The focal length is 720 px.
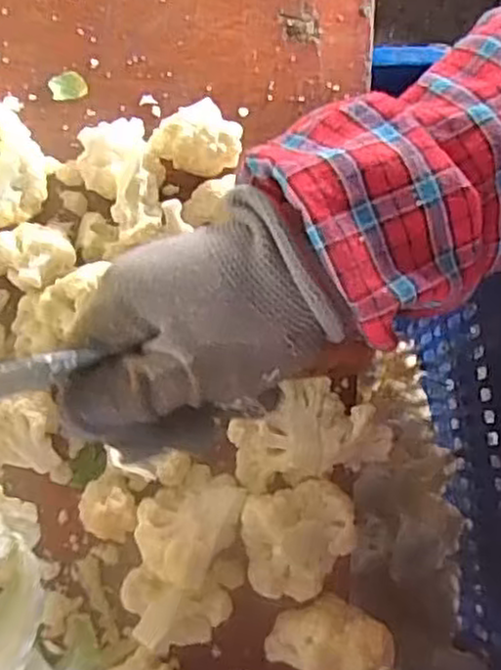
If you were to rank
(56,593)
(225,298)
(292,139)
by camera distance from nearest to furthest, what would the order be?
(225,298)
(292,139)
(56,593)

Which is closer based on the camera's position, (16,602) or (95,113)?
(16,602)

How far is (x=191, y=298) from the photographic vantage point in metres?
0.235

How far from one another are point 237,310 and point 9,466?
0.671 feet

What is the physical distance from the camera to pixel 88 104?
0.432 meters

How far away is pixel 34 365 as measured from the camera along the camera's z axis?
0.241 m

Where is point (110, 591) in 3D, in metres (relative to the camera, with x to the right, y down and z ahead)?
(-0.074, 0.133, 0.385)

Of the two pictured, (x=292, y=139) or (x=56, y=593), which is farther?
(x=56, y=593)

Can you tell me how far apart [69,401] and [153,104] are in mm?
246

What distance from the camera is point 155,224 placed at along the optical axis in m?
0.379

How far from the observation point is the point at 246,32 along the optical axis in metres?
0.439

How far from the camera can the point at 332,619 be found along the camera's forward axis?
1.151 ft

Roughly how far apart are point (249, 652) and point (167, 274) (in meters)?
0.239

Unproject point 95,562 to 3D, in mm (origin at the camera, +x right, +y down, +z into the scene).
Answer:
(-82, 119, 385)

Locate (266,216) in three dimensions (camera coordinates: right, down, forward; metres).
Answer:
(0.005, -0.040, 0.237)

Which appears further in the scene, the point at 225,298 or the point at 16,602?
the point at 16,602

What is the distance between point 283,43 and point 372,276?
26.1cm

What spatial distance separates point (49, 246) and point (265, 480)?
0.167m

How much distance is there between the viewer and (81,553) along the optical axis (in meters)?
0.388

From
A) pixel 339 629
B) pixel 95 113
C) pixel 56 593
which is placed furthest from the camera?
pixel 95 113

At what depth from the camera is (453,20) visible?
0.872 metres

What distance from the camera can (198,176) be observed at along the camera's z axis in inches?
16.47

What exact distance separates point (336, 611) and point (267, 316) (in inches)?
7.30
